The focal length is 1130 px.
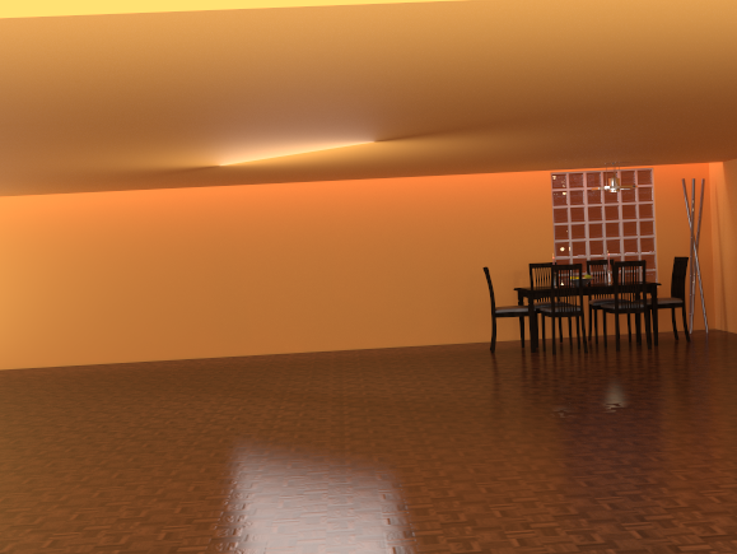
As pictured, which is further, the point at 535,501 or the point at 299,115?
the point at 299,115

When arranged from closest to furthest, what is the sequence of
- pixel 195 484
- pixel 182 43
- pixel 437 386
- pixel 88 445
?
pixel 182 43, pixel 195 484, pixel 88 445, pixel 437 386

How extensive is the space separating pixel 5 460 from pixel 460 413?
261cm

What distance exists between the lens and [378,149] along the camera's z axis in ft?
25.9

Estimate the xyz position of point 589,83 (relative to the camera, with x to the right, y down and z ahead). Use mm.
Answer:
(989, -864, 5019)

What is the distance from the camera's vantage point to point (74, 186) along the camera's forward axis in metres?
10.1

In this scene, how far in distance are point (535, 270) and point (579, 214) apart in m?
0.94

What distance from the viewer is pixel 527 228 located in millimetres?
11639

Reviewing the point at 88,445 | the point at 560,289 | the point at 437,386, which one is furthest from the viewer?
the point at 560,289

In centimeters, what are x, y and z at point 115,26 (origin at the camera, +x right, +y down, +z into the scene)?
(-74, -73, 333)

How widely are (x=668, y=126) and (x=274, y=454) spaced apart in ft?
11.1

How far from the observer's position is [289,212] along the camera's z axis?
456 inches

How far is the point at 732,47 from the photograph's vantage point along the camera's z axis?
4222 mm

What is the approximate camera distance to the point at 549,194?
38.2 ft

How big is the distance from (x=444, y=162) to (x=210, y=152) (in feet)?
8.43

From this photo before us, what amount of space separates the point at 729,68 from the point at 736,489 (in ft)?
5.78

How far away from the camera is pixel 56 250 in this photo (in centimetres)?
1151

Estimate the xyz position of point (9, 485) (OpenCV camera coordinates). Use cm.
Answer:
(-169, 99, 538)

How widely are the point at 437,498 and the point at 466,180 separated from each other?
7.32 meters

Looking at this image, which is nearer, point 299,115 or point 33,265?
point 299,115

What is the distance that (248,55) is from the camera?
3.91 meters

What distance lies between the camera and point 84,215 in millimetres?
11517

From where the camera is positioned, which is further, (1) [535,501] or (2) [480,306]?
(2) [480,306]
